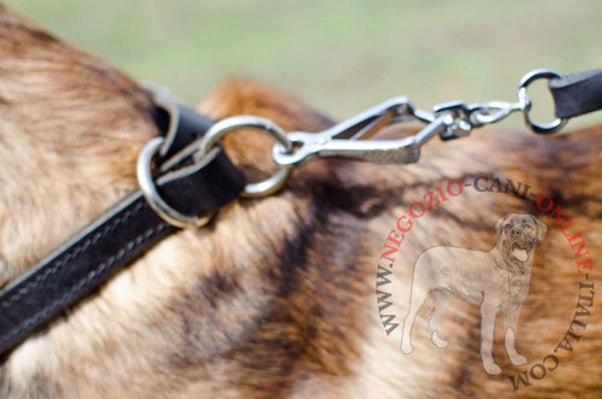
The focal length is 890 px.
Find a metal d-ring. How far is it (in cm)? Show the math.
Location: (254, 124)
Edges: (219, 121), (284, 180)
Size in pixels = √((284 - 219)² + (180 - 121)²) = 88 px
Real size ≈ 4.0 cm
Depth = focal length · real size / size in pixels = 890 · 4.0 / 88 = 40.5 cm
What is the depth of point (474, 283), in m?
0.419
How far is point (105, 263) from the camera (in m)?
0.405
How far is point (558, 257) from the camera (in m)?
0.420
